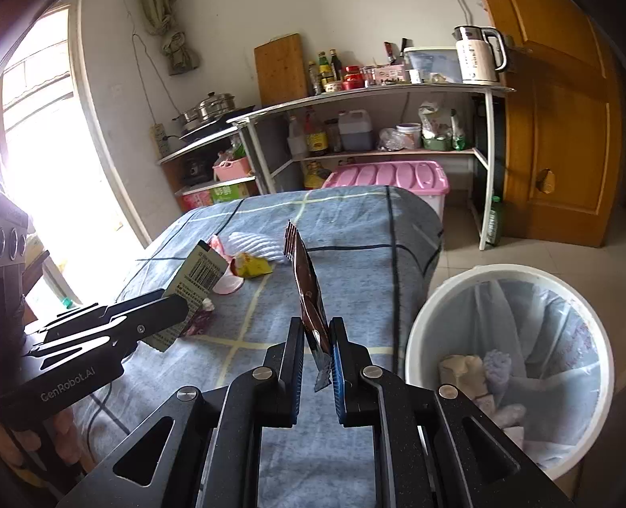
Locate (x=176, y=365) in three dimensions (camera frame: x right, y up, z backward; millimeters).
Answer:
(-156, -125, -229)

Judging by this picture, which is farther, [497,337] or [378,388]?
[497,337]

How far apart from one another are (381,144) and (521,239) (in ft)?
2.879

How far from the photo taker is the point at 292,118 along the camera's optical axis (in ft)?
3.893

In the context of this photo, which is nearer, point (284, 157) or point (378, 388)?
point (378, 388)

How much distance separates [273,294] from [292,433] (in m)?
0.163

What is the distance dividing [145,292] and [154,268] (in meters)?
0.078

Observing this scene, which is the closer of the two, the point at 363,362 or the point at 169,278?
the point at 363,362

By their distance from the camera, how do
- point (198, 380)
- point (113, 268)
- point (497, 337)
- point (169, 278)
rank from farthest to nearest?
point (113, 268), point (169, 278), point (497, 337), point (198, 380)

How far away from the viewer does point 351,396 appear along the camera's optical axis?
69 mm

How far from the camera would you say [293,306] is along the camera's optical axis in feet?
0.863

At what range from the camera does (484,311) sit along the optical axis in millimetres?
241

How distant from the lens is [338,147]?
1235 millimetres

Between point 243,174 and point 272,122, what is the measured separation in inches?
13.66

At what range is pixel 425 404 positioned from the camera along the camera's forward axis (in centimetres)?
6.2

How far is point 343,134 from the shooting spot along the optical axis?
45.37 inches

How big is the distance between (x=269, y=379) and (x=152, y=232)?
1.595m

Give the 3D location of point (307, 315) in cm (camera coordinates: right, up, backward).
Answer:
(-0.3, -2.8, -11.1)

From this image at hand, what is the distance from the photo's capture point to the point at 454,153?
96.6cm

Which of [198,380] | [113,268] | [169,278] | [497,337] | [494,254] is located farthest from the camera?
[113,268]

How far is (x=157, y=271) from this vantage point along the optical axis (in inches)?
16.32

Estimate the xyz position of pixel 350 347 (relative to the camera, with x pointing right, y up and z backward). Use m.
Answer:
(0.015, -0.038, -0.093)

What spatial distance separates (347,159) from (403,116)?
40.5 centimetres
